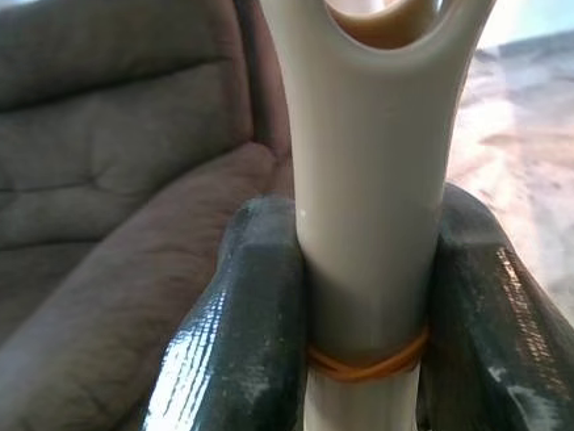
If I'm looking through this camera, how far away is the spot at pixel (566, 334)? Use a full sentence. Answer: The estimated depth of the spot at pixel (566, 334) from the camera is 2.4 in.
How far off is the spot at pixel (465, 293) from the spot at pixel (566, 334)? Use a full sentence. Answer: distance from the spot at pixel (566, 334) to the spot at pixel (465, 293) is roughly 0.5 in
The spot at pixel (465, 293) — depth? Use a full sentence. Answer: The spot at pixel (465, 293) has a depth from the camera of 2.6 in.
